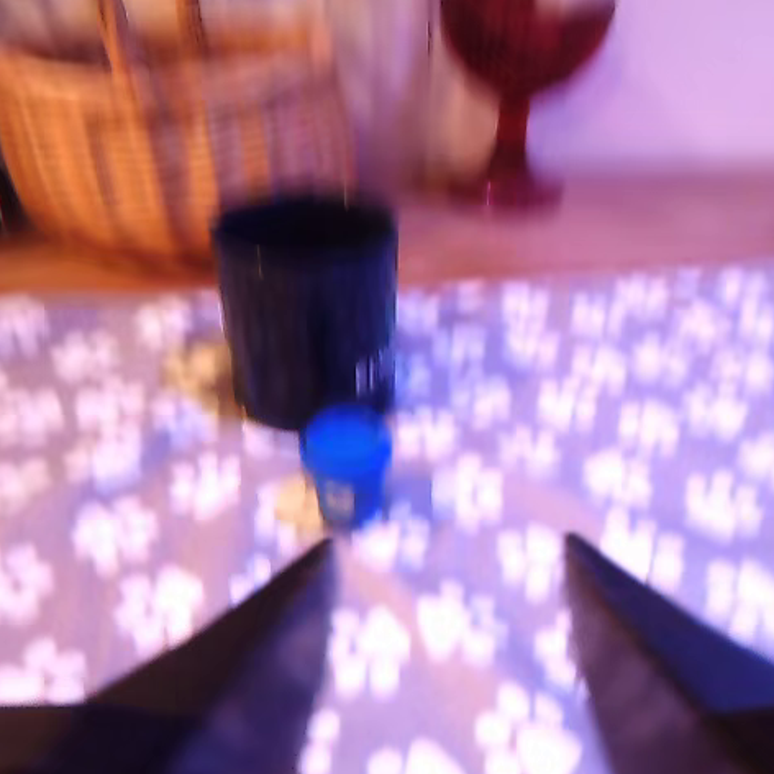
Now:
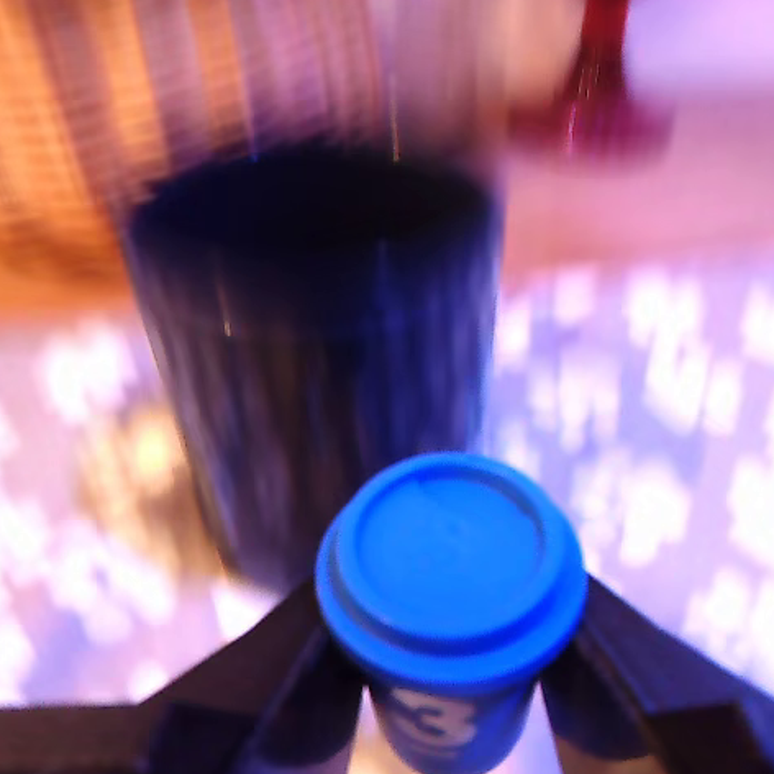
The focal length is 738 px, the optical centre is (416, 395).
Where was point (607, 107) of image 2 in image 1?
[514, 181]
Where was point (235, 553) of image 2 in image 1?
[254, 409]
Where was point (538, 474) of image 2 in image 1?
[429, 384]
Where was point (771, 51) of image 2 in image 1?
[642, 146]
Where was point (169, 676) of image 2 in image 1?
[215, 466]
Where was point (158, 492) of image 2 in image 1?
[209, 384]
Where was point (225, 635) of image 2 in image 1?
[245, 448]
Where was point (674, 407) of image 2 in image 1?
[519, 356]
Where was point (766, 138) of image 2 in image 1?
[626, 206]
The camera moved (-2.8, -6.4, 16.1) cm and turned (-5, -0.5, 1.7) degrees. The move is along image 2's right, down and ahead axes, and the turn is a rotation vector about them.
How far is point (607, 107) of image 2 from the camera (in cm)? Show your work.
In image 1: (514, 181)
Lens distortion: small
Corrected for the turn = (514, 181) rotated by (5, 0.5, -1.7) degrees = (516, 106)
Parallax in x = 516 − 607 = -91 px
Pixels from centre = 516 − 416 = 100 px
Depth = (focal length × move right − pixels from centre × move ahead) / parallax = (738 × (-2.8) − 100 × 16.1) / (-91) = (-2066.4 − 1610) / (-91) = -3676.4 / (-91) = 40.4 cm
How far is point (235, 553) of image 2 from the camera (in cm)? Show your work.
In image 1: (254, 409)
Lens distortion: small
Corrected for the turn = (254, 409) rotated by (5, 0.5, -1.7) degrees = (260, 349)
Parallax in y = 349 − 553 = -204 px
Pixels from centre = 349 − 395 = -46 px
Depth = (focal length × move down − pixels from centre × move ahead) / parallax = (738 × (-6.4) − (-46) × 16.1) / (-204) = (-4723.2 − (-740.6)) / (-204) = -3982.6 / (-204) = 19.5 cm
